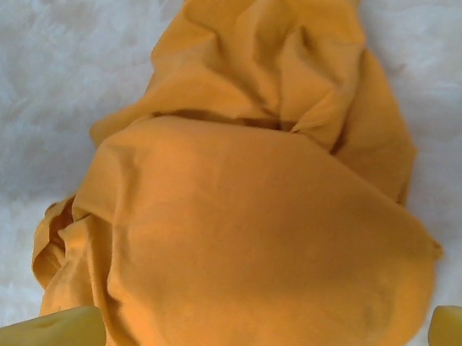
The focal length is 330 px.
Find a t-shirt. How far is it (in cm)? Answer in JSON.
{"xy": [248, 245], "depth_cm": 16.5}
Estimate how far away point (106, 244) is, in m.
0.20
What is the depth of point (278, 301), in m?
0.15
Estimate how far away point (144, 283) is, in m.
0.17
